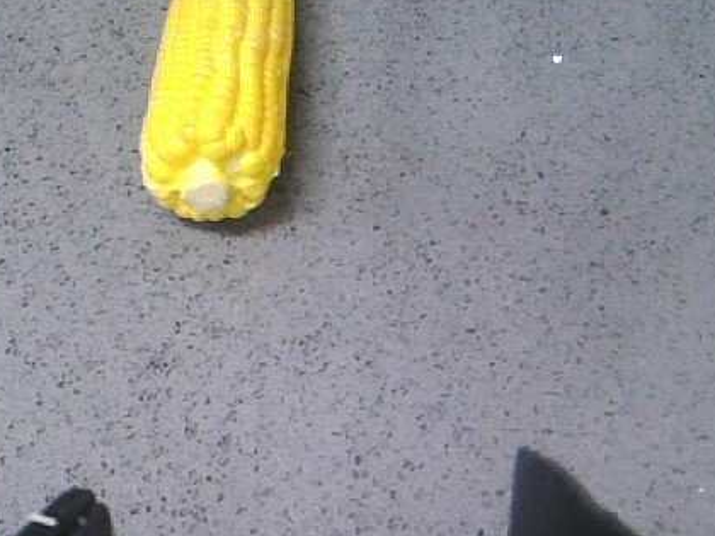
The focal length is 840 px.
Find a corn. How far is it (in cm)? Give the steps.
Position in the image: (215, 118)
Opposite edges: (158, 66), (287, 77)
Apparent span = sqrt((287 - 158)^2 + (77 - 66)^2) = 129 px
Actual span: about 4.5 cm
Depth = focal length * actual span / apparent span = 840 * 4.5 / 129 = 29.3 cm
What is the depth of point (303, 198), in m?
0.31
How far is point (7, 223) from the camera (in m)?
0.30
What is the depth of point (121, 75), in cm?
34.5
